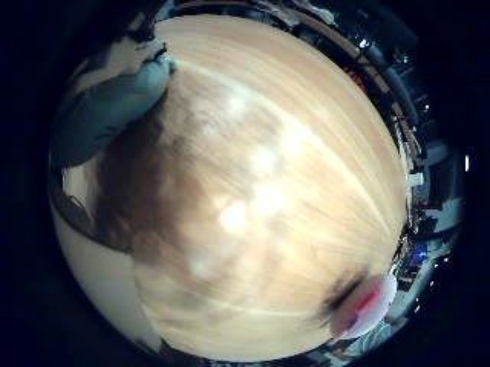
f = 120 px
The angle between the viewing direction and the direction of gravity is 9°.
